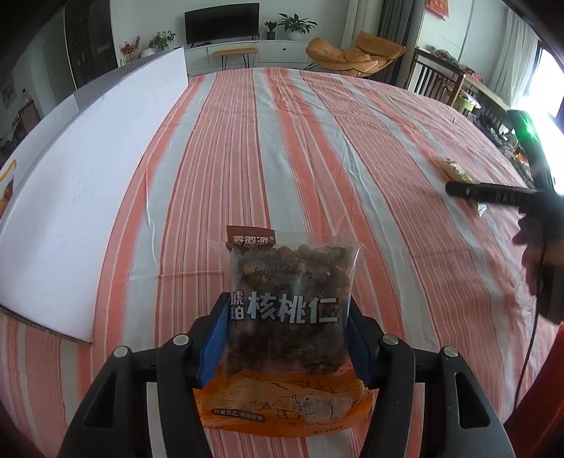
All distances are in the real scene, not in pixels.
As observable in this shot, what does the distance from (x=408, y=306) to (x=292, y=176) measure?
14.8 cm

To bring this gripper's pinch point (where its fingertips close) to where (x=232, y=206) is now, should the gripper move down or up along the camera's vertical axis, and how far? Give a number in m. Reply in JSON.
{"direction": "up", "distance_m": 0.063}

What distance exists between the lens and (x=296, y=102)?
28.8 centimetres

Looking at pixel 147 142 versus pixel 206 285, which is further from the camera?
pixel 147 142

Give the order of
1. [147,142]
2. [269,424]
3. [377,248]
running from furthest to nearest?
1. [147,142]
2. [377,248]
3. [269,424]

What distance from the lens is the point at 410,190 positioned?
201 mm

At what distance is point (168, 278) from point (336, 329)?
0.375 ft

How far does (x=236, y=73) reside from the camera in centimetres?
38.3

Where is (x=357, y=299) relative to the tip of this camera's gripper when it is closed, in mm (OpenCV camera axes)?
(49, 4, 6)

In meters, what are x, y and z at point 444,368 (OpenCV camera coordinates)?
(0.054, 0.043, 0.049)

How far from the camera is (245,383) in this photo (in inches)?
3.36

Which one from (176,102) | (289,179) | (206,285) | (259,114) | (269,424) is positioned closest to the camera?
(269,424)

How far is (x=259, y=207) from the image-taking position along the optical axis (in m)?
0.17

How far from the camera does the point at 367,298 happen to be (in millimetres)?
137

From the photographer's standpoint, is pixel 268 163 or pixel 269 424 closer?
pixel 269 424

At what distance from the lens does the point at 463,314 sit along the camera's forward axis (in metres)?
0.13

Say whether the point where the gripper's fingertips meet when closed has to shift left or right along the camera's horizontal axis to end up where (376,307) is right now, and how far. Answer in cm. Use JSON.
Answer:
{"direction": "right", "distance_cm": 6.2}

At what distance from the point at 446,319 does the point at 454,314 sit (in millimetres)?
13

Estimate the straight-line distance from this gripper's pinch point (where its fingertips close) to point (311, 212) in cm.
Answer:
7.5

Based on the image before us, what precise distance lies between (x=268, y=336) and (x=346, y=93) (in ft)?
1.41

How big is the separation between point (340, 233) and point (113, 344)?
19.1 centimetres

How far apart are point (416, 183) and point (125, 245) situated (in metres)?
0.30

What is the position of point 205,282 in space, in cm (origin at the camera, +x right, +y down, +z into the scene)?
(-5.3, 2.7, 13.6)

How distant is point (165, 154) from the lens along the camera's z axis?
208 millimetres

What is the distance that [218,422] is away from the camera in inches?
2.89

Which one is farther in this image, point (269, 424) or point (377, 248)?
point (377, 248)

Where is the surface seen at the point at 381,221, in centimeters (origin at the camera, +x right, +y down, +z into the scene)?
(8.3, -1.8, 17.3)
